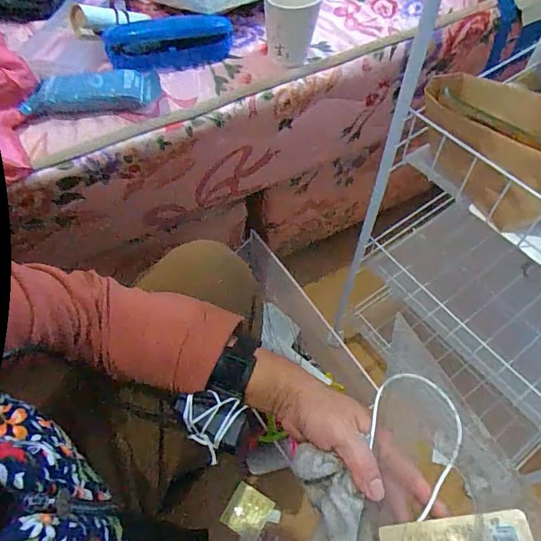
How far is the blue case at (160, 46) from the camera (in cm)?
55.9
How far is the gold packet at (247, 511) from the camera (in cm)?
74.0
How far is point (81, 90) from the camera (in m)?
0.502
